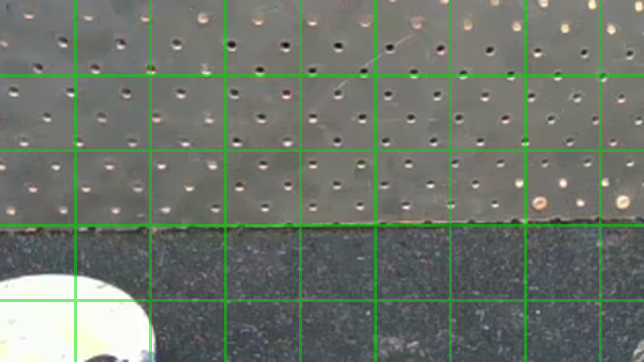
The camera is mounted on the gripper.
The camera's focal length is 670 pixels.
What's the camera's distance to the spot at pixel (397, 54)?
Approximately 13.0 inches
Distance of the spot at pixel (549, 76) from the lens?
Approximately 13.2 inches
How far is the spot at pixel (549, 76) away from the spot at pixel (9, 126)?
Approximately 10.7 inches
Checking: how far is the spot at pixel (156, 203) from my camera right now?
Approximately 14.7 inches
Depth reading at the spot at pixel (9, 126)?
Approximately 13.9 inches
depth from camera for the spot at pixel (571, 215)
Approximately 14.7 inches
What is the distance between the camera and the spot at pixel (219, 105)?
Approximately 13.6 inches
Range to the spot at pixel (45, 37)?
Approximately 13.1 inches
